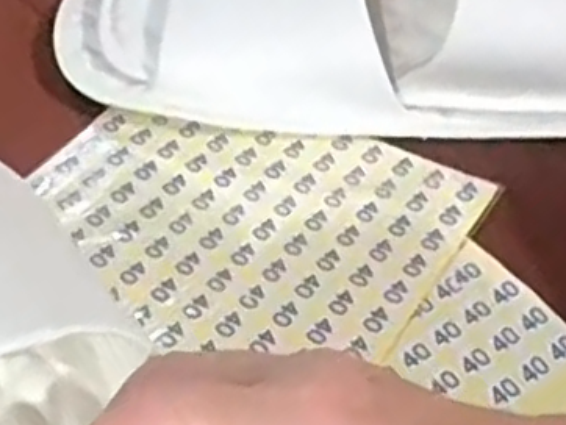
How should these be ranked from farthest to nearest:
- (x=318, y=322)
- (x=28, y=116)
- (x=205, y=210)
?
(x=28, y=116) > (x=205, y=210) > (x=318, y=322)

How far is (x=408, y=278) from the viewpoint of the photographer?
0.341m

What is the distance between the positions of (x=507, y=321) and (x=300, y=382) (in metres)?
0.126

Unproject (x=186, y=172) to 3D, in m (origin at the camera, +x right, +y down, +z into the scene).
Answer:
(-0.037, -0.016, 0.380)

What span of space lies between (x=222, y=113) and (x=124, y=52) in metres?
0.048

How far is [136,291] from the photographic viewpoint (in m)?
0.343

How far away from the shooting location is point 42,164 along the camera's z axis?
0.386 m

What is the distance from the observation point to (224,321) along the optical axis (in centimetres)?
33.3

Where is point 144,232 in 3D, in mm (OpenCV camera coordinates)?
(-51, 7, 361)

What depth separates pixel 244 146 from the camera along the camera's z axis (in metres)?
0.389

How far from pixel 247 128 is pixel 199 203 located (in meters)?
0.043

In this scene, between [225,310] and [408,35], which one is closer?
[225,310]

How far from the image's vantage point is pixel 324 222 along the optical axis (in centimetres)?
36.1

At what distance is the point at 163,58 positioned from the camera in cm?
39.4

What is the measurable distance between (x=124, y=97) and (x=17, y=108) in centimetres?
5.1

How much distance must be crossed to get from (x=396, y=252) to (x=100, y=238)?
0.357 feet

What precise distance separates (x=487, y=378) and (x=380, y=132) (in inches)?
4.71

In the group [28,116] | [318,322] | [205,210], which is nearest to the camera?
[318,322]

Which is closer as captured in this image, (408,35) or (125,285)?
(125,285)

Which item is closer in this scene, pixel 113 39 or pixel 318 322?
pixel 318 322

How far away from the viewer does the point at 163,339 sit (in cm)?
32.8

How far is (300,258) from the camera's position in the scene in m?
0.351

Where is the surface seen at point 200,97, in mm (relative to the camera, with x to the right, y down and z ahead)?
(-33, -47, 394)
